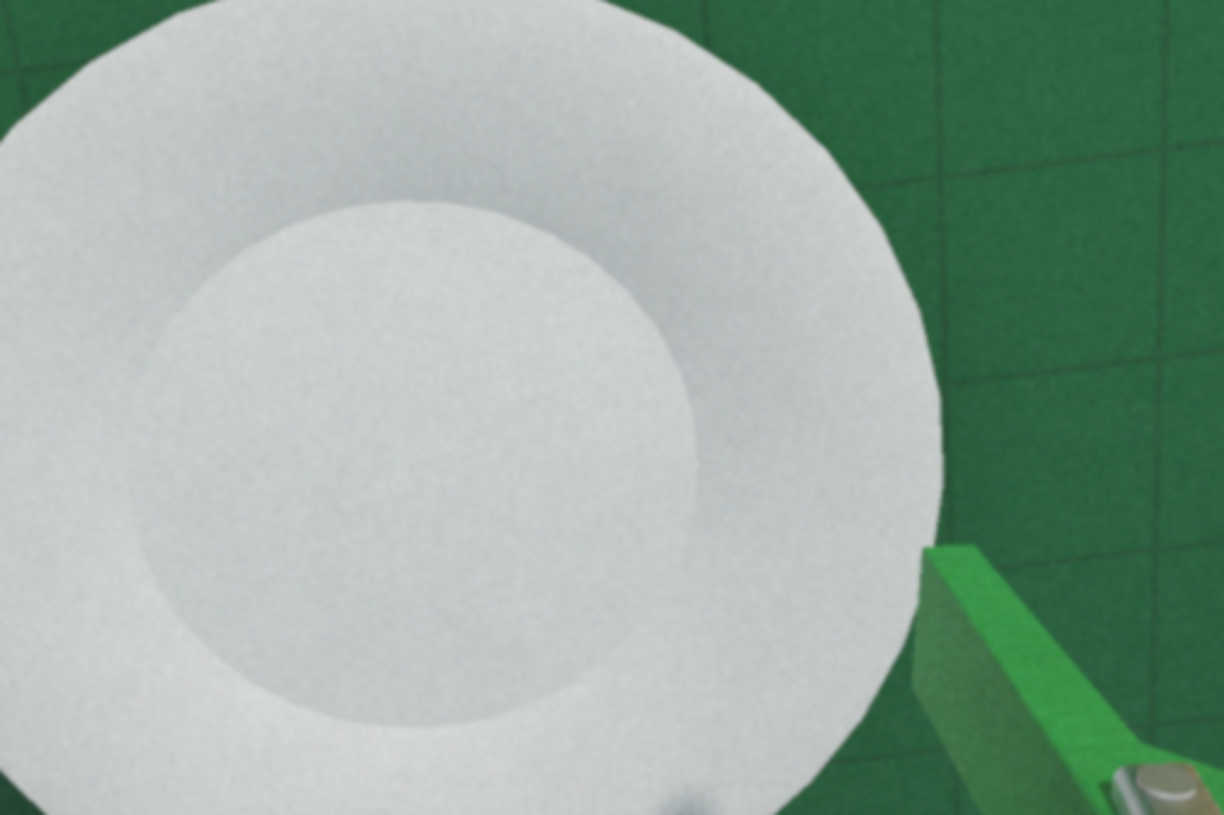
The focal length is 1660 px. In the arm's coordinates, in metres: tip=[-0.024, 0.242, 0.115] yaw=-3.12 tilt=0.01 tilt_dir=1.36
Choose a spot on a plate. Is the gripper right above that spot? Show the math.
Plate: at (413, 455)
Going straight down, the gripper lands at: (441, 416)
Error right in the picture ≈ -0.005 m
Error up in the picture ≈ -0.006 m
Picture right, in the arm's axes = (cos(yaw), sin(yaw)) = (cos(-3.12), sin(-3.12)) = (-1.000, -0.022)
Picture up, in the arm's axes = (-sin(yaw), cos(yaw)) = (0.022, -1.000)
Move = error right × picture right + error up × picture up = -0.005 × (-1.000, -0.022) + (-0.006) × (0.022, -1.000) = (0.005, 0.006) m
Target = tip + move = (-0.024, 0.242) + (0.005, 0.006) = (-0.019, 0.248) m
Distance to move = √(0.005² + 0.006²) = 0.008 m
Lined up (within 0.02 m)? 0.008 < 0.02, so yes
